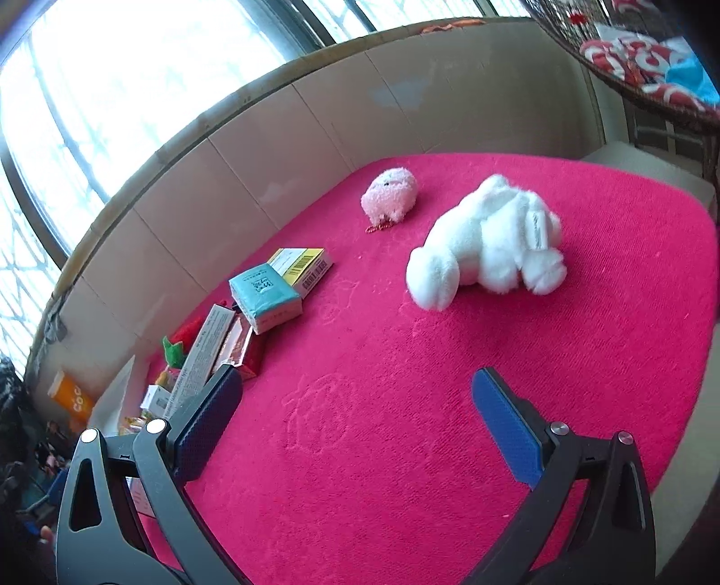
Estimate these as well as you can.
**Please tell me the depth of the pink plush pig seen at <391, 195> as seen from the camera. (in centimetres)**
Around 27 centimetres.

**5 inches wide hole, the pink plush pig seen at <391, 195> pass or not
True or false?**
true

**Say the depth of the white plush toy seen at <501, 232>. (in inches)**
About 5 inches from the camera.

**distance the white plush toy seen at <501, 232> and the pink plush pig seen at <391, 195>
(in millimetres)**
Just about 163 millimetres.

